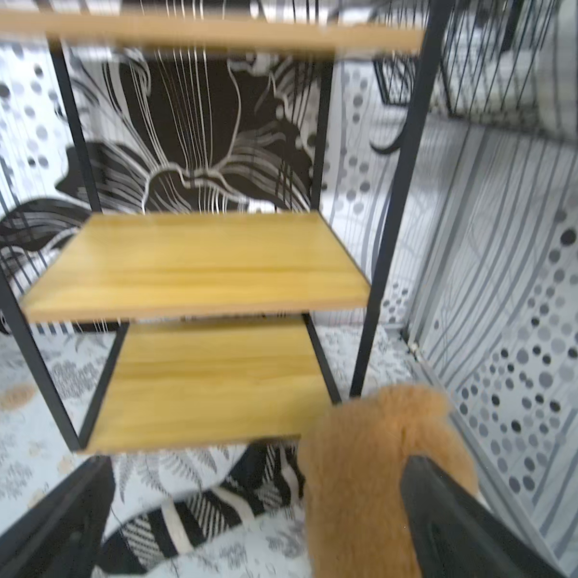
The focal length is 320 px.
Taken left-right from the claw, the striped sock at (x=200, y=505) is located 0.052 m left.
Measured along the approach axis, the fingertips are short of the brown plush at (x=365, y=451) by 0.093 m.
I need to move sideways to line up with the brown plush at (x=365, y=451), and the move is 0.075 m right.
In the wrist view, the vertical jog that puts the tool tip in line with the striped sock at (x=200, y=505) is 0.201 m down.
